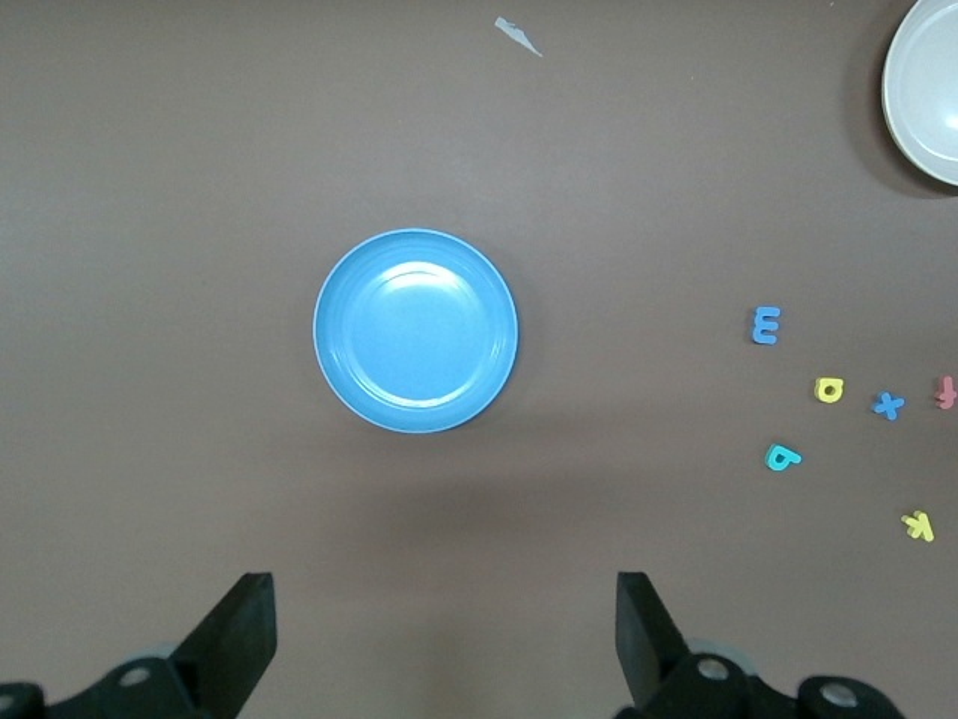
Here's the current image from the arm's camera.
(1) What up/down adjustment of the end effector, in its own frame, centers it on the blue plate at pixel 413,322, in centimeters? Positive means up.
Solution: 7
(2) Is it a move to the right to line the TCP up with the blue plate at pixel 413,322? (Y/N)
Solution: N
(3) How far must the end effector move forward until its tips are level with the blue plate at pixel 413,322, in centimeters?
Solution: 42
